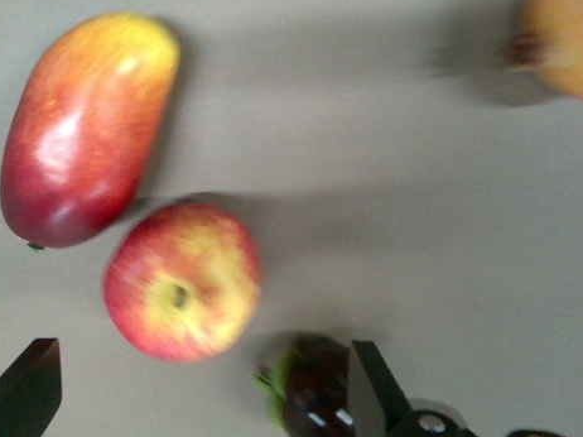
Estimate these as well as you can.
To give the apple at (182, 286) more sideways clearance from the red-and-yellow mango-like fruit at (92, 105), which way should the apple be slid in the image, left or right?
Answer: right
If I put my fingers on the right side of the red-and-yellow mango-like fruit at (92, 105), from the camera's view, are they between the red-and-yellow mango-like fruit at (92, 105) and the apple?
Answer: yes
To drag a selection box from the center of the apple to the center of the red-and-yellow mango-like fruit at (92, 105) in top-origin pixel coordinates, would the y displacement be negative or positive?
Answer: negative
